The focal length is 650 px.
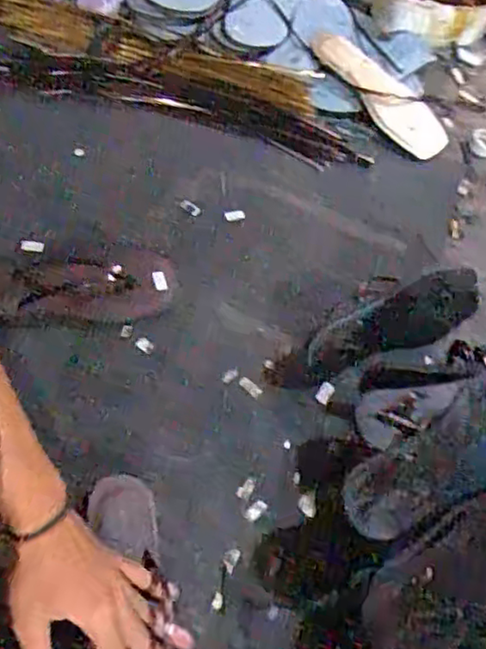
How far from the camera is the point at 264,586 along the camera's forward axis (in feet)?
1.987

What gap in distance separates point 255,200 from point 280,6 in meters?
0.375

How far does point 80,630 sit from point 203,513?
0.161 meters

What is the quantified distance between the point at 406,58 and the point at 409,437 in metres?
0.660

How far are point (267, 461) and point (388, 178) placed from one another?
45.4 centimetres

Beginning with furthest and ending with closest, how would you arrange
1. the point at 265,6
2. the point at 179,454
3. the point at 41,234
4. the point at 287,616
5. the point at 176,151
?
the point at 265,6 > the point at 176,151 > the point at 41,234 > the point at 179,454 > the point at 287,616

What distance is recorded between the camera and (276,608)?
0.597 m

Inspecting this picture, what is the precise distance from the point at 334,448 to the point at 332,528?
7.8cm

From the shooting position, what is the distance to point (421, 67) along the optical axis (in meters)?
1.002

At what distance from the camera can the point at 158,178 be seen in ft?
2.709

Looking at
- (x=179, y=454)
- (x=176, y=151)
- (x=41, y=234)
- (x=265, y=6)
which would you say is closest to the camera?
(x=179, y=454)

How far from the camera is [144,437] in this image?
66.5 cm

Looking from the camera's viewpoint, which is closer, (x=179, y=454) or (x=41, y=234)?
(x=179, y=454)

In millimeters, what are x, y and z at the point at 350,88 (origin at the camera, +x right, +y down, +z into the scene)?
(163, -356, 950)

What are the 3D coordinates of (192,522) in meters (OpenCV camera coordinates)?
(-0.048, 0.184, 0.629)

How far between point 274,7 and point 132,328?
1.942ft

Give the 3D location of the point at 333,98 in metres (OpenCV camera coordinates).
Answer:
(0.137, -0.340, 0.950)

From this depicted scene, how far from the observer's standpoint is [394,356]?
0.724 metres

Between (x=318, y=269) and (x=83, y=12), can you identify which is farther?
(x=83, y=12)

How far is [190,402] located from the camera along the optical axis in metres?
0.691

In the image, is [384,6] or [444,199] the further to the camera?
[384,6]

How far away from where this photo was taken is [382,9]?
1.024 meters

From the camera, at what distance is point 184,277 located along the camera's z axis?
749 mm
